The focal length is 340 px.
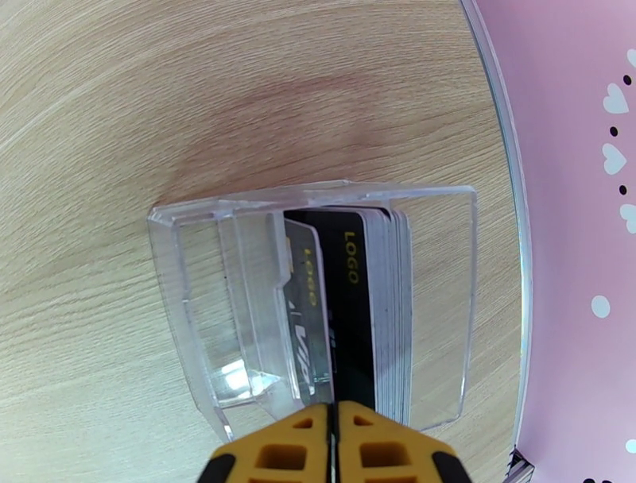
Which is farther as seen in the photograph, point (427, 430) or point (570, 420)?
point (570, 420)

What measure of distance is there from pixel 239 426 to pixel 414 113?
0.197 metres

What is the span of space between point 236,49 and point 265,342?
0.431 feet

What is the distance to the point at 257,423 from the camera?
16.6cm

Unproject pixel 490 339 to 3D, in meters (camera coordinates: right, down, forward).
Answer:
(0.119, 0.066, 0.218)

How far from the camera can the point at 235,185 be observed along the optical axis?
0.142 metres

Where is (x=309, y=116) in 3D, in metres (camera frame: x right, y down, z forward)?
(-0.009, -0.062, 0.147)

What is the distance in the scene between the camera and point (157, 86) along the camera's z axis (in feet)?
0.395

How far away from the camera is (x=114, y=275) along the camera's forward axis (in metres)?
0.129

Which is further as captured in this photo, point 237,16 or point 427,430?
point 427,430

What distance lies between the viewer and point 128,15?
105mm

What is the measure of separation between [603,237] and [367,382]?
0.803 ft

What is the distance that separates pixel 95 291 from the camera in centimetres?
12.7

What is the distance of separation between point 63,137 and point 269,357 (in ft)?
0.460

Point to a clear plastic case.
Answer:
[199, 302]

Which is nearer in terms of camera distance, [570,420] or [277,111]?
[277,111]

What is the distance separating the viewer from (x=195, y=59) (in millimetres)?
124

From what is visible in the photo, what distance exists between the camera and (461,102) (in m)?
0.173
